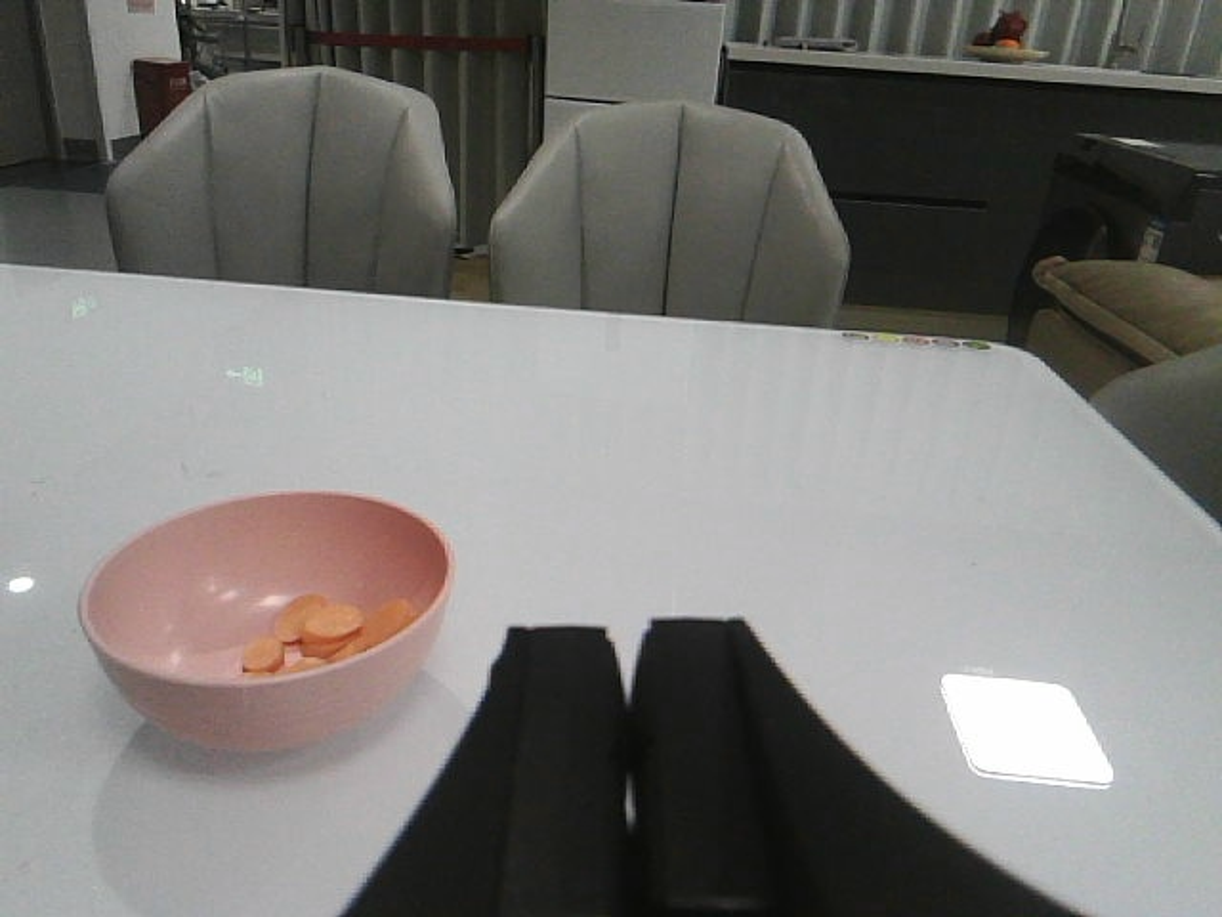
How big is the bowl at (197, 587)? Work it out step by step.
Real size ~ 11.6 cm
Edges: (81, 621), (440, 621)
Size in pixels = 440 - 81 = 359 px
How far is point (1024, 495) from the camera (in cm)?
59.4
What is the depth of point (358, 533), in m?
0.407
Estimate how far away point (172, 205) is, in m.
1.299
